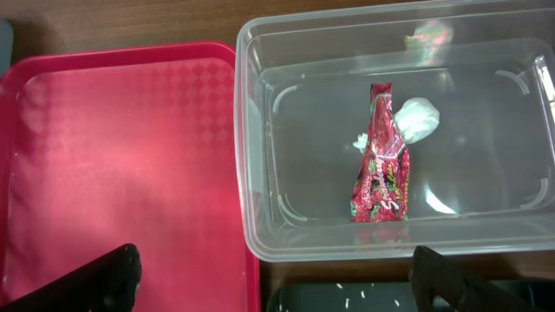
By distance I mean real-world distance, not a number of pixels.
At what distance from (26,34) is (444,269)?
0.484 metres

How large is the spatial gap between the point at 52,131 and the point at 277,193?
0.273 metres

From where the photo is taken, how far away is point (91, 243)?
0.993 feet

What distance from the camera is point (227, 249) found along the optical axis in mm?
294

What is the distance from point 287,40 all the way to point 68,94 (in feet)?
0.897

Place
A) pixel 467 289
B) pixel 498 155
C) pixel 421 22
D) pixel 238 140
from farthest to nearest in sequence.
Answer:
pixel 498 155
pixel 421 22
pixel 238 140
pixel 467 289

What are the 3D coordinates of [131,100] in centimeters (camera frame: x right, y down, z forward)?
(-16.7, -6.3, 32.5)

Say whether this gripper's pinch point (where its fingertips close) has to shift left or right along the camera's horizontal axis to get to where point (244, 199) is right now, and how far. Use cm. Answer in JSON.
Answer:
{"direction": "left", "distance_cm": 2.2}

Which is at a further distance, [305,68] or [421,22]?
[305,68]

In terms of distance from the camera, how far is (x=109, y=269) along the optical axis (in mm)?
78

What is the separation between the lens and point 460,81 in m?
0.303

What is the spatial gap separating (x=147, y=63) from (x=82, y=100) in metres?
0.088

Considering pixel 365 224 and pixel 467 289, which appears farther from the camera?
pixel 365 224

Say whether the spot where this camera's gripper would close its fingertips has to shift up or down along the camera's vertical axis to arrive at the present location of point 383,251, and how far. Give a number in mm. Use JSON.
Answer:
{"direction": "down", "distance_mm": 31}

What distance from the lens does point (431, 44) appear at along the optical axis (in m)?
0.283

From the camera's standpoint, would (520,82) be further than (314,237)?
Yes

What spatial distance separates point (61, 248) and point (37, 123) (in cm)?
14.9

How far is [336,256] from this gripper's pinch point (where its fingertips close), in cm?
11.4

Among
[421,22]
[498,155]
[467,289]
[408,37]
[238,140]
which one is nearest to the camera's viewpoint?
[467,289]

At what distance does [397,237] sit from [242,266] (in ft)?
0.511

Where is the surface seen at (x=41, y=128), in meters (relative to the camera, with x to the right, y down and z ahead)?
(-0.274, -0.031, 0.327)

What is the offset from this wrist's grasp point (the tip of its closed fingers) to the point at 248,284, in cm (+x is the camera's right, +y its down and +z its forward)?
(-2.7, 9.7, 19.0)

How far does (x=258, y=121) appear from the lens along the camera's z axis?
0.896ft

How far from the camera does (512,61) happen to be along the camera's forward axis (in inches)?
11.85

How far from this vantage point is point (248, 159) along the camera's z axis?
0.688 ft

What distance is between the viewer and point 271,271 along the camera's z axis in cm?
28.8

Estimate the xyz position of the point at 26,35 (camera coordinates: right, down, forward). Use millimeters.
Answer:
(-310, -150, 348)
